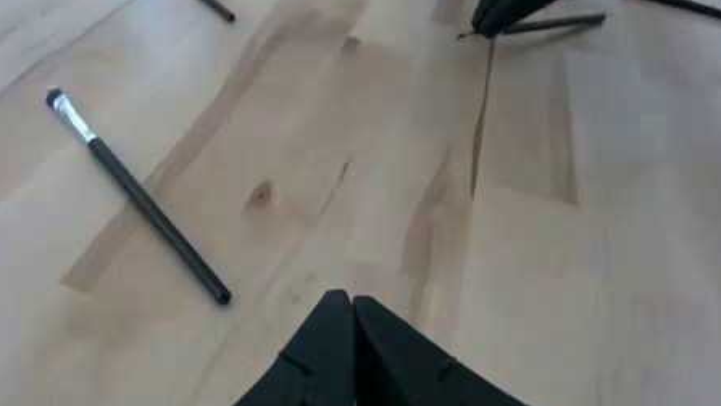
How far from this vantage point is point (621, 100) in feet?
1.006

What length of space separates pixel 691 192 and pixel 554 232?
8.0cm

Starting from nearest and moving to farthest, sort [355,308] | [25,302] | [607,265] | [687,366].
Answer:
[355,308] → [25,302] → [687,366] → [607,265]

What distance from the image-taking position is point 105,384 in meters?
0.142

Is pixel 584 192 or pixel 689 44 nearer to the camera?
pixel 584 192

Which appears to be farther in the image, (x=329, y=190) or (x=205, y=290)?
(x=329, y=190)

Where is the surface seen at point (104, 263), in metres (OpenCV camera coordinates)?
(-0.090, 0.021, 0.174)

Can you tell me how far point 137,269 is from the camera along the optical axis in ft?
0.571

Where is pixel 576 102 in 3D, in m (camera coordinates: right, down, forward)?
(0.117, -0.055, 0.299)

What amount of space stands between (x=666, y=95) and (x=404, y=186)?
0.187 m

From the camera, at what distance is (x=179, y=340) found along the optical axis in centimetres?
15.6

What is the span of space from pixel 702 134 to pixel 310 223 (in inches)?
8.66

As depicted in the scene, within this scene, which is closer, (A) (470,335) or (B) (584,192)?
(A) (470,335)

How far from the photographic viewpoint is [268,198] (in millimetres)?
210

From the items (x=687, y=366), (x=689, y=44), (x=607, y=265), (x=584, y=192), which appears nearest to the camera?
(x=687, y=366)

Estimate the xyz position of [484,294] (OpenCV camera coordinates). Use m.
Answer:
(0.043, 0.032, 0.189)

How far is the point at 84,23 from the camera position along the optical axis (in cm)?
29.9

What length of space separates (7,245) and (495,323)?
173mm

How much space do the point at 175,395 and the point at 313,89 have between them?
0.581 feet

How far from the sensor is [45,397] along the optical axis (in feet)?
0.448

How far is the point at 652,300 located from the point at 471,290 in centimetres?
6.7

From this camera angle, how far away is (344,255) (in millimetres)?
193

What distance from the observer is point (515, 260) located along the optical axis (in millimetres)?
203
